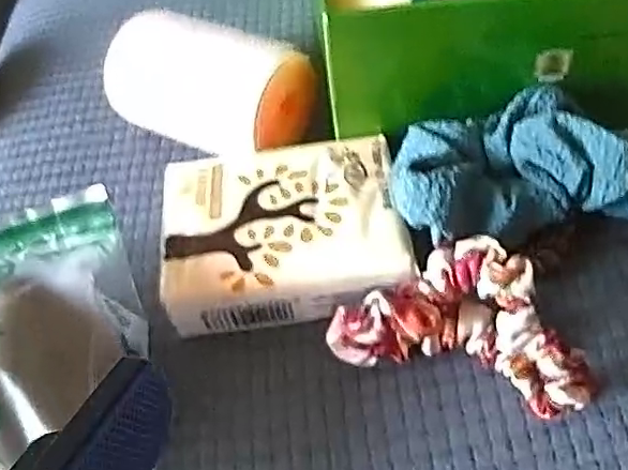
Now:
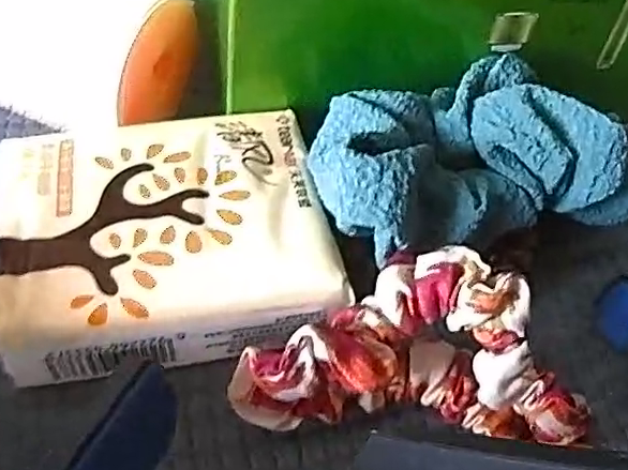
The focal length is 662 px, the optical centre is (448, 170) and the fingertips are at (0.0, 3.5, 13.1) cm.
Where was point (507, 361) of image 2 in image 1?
[518, 319]
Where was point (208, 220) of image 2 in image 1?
[317, 219]
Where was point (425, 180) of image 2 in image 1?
[471, 188]
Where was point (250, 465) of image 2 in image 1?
[342, 388]
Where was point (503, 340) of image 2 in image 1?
[515, 304]
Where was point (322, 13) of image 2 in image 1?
[399, 64]
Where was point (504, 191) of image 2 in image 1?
[534, 195]
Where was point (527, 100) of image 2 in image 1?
[552, 124]
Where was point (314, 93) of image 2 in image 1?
[400, 122]
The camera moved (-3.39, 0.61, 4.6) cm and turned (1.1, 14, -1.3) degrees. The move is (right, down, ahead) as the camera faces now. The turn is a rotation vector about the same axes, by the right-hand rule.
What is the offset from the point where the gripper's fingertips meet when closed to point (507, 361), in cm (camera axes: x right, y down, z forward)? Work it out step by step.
Same point in image 1: (518, 319)
Lens distortion: small
With the camera's turn undone = (518, 319) rotated by (-1.1, -14, 1.3) degrees = (352, 333)
Disparity in x = 352 - 507 = -155 px
Pixels from centre = 352 - 448 = -96 px
Depth = (focal length * move right - pixels from centre * move ahead) / disparity = (662 * (-3.39) - (-96) * 4.6) / (-155) = (-2244.18 - (-441.6)) / (-155) = -1802.58 / (-155) = 11.6 cm
Right of the camera ~ 1.1 cm
Down from the camera ~ 3.5 cm
From the fingertips = (right, down, depth) - fingertips = (1.1, 3.5, 11.6) - (0.0, 3.5, 13.1) = (1.1, 0.0, -1.5) cm
Between the fingers? yes
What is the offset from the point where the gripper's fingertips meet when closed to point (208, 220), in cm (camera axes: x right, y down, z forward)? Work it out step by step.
Same point in image 1: (317, 219)
Lens distortion: too large to triangulate
Estimated depth ~ 12.5 cm
Right of the camera ~ -4.8 cm
Down from the camera ~ 1.0 cm
From the fingertips = (right, down, depth) - fingertips = (-4.8, 1.0, 12.5) - (0.0, 3.5, 13.1) = (-4.8, -2.5, -0.6) cm
Between the fingers? no
